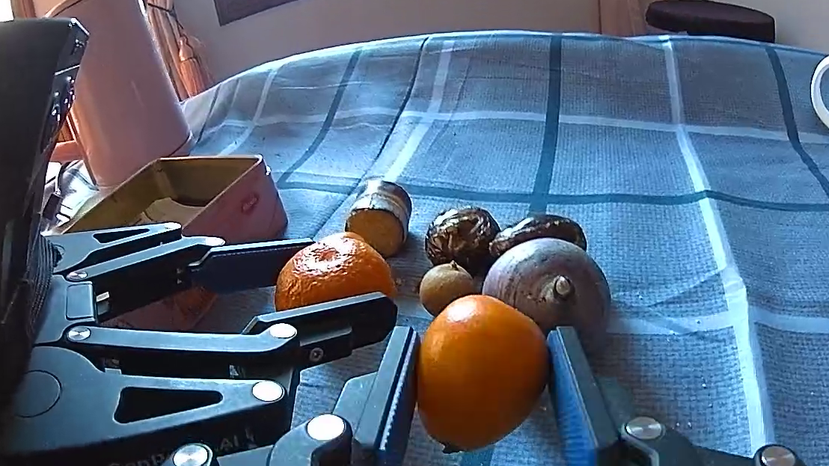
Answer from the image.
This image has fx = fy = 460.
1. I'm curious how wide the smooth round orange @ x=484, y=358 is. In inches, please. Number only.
1.2
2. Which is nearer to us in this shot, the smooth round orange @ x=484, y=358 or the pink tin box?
smooth round orange
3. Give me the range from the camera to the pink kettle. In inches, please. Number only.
14.6
